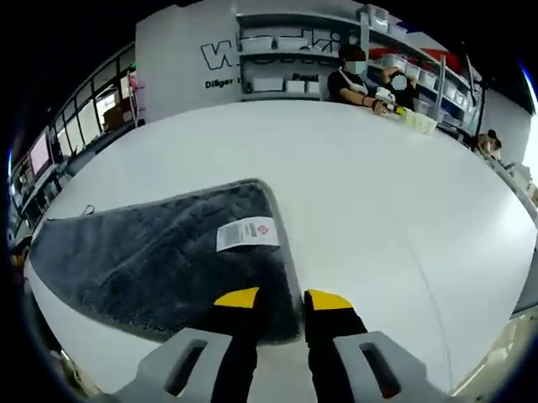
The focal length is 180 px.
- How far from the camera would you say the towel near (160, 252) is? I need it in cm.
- 12.7 cm
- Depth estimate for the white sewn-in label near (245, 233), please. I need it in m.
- 0.140 m
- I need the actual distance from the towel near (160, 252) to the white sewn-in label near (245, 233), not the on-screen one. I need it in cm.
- 8.0 cm
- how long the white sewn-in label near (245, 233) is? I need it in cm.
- 5.0 cm
